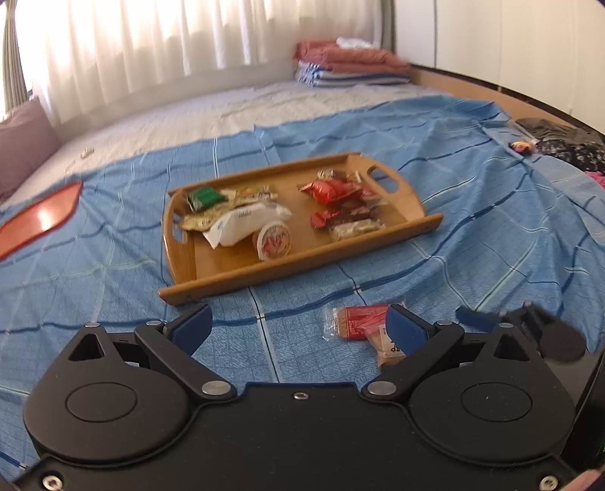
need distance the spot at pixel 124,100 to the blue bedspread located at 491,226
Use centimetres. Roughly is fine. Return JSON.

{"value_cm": 171}

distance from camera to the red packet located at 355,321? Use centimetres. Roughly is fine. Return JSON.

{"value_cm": 26}

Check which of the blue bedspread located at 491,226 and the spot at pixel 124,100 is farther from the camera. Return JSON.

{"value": "spot at pixel 124,100"}

